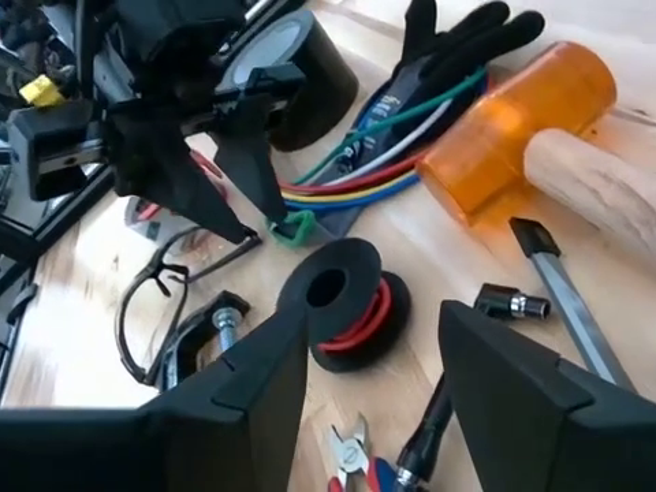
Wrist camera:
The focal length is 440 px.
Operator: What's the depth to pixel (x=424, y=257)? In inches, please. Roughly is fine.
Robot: 10 in
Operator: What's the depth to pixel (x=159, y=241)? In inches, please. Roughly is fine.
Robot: 16 in
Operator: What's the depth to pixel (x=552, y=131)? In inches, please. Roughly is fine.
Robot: 8 in
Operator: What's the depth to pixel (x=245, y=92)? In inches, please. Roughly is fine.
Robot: 11 in
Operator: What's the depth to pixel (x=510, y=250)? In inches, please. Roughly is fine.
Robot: 9 in
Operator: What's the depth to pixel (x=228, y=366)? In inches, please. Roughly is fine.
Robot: 3 in
